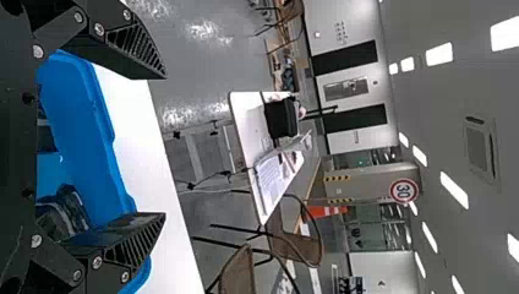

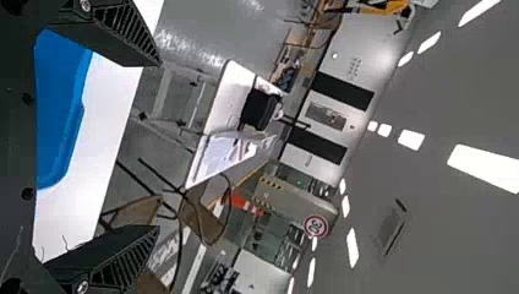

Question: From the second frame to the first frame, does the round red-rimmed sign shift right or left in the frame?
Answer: Right.

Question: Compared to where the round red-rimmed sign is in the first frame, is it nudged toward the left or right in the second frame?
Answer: Left.

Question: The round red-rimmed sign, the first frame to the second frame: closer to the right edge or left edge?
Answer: Left edge.

